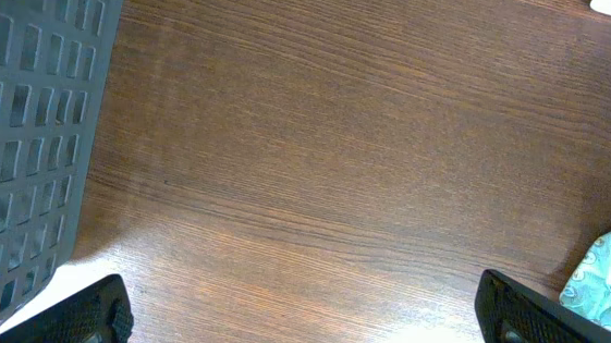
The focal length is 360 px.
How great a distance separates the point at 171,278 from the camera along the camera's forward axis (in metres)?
0.362

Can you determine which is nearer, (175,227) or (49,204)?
(49,204)

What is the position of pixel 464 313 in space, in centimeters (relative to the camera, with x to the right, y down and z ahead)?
(16.0, 14.2, 35.4)

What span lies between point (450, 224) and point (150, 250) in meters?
0.301

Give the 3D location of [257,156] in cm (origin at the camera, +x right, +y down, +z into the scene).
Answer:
(-4.6, -1.5, 34.4)

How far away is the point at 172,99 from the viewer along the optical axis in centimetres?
34.1

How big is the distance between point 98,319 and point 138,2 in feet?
1.097

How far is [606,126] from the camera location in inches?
12.92

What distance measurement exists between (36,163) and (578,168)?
0.465 meters

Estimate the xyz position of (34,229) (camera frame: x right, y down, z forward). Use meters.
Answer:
(-0.213, 0.045, 0.276)

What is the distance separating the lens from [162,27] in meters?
0.334

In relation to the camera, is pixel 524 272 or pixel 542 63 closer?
pixel 542 63

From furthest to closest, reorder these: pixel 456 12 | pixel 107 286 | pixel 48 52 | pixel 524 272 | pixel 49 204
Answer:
pixel 524 272
pixel 456 12
pixel 49 204
pixel 48 52
pixel 107 286

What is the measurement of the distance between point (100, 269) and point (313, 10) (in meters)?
0.336

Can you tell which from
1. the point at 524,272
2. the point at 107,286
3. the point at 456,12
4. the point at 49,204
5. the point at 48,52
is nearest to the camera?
the point at 107,286

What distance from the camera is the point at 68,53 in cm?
26.3

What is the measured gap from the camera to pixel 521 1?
1.044 ft

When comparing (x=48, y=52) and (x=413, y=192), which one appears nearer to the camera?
(x=48, y=52)

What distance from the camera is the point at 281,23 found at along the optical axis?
32.9cm

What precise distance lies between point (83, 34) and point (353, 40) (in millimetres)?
227

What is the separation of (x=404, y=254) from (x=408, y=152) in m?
0.100

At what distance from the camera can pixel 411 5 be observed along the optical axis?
0.323 metres

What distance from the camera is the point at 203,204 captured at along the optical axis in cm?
35.2
